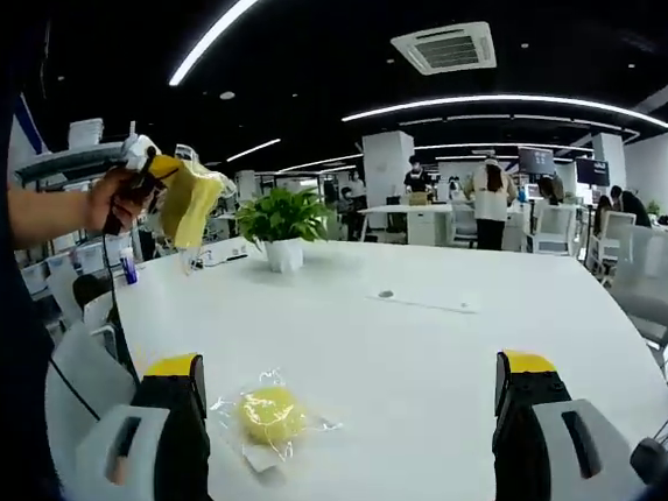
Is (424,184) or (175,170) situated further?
(424,184)

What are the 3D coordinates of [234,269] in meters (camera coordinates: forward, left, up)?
(1.022, 0.437, -0.084)

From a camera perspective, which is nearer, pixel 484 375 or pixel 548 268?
pixel 484 375

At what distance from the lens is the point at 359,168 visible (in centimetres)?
588.9

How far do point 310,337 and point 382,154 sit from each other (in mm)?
5761

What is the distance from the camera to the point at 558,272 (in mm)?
579

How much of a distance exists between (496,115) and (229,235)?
21.209ft

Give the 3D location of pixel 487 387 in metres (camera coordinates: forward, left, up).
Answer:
(0.267, -0.221, -0.203)

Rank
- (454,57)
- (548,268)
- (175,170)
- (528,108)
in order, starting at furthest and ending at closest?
(528,108)
(454,57)
(548,268)
(175,170)

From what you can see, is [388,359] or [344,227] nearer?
[388,359]

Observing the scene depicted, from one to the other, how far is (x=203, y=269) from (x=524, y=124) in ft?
21.010

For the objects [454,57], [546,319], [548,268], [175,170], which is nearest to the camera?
[175,170]

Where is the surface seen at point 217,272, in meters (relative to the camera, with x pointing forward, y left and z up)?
(1.010, 0.522, -0.096)

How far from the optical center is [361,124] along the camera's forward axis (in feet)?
16.634

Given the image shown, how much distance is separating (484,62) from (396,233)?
3.496 m

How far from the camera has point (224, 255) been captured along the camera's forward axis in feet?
4.289

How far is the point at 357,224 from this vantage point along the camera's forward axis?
458.1 cm

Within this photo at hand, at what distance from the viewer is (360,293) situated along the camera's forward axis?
2.214 feet

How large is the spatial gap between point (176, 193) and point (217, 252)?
1.327 meters

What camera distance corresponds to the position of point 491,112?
3544 mm

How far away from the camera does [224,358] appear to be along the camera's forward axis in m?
0.414

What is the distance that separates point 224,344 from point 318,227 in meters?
0.578

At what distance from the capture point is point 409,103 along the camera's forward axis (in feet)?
11.120
